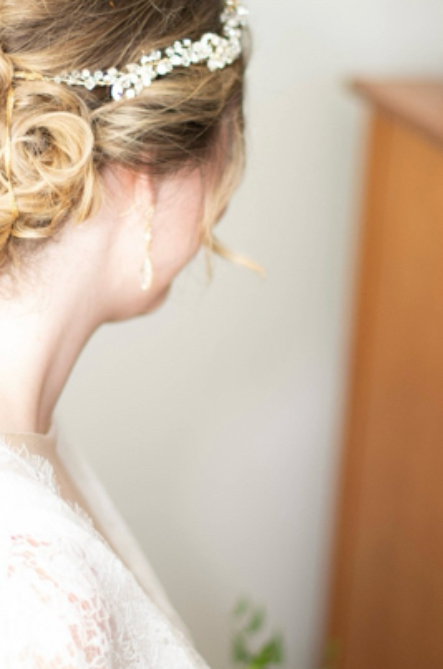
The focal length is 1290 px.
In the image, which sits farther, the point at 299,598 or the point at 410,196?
the point at 299,598

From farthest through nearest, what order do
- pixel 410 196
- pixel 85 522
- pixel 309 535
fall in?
pixel 309 535 > pixel 410 196 > pixel 85 522

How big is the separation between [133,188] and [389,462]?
0.88 meters

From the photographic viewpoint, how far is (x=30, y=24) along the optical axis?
34.6 inches

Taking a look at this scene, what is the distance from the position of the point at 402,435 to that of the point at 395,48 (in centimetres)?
54

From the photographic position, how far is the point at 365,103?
69.8 inches

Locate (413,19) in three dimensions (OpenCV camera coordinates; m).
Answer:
(0.26, -0.43, 1.78)

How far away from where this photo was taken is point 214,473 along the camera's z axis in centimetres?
189

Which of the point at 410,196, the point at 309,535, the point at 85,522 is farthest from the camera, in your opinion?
the point at 309,535

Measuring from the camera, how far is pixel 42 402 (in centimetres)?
96

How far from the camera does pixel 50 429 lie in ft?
3.45

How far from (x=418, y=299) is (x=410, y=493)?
0.25 metres

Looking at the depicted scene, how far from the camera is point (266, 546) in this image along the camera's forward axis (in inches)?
76.7

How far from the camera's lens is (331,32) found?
1.76 meters

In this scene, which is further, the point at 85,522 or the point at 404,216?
the point at 404,216

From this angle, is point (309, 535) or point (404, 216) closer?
point (404, 216)

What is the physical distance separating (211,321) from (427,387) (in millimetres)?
351

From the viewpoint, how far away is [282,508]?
1.94 meters

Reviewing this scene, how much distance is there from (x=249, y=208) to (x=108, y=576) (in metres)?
1.01

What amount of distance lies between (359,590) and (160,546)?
295 mm

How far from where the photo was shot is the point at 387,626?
174 cm

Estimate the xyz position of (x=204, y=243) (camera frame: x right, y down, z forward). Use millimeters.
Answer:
(-14, -74, 1057)

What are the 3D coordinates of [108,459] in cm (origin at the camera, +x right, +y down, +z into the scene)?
(-16, 18, 182)
